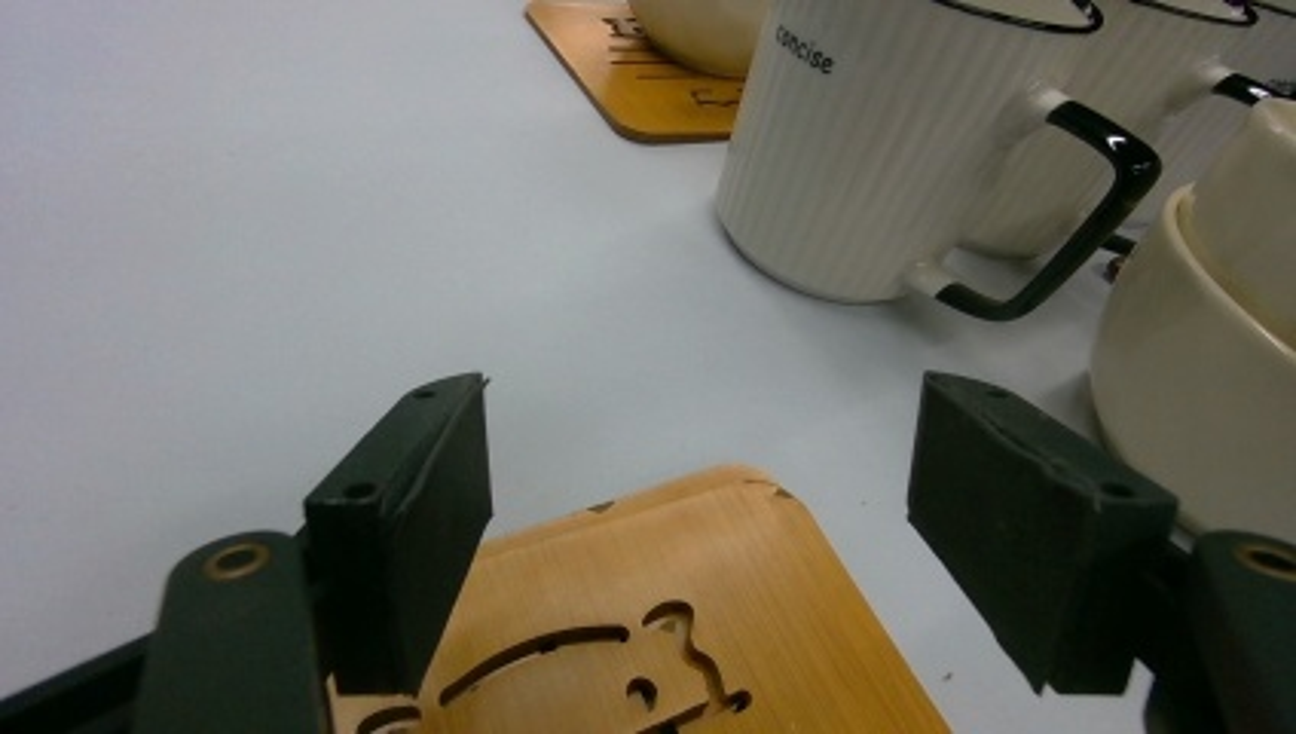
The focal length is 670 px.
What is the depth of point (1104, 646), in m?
0.070
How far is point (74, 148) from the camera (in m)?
0.207
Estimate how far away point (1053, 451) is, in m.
0.075
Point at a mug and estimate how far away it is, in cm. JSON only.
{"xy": [897, 90], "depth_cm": 17.3}
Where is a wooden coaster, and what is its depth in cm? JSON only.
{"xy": [664, 102], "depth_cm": 29.9}
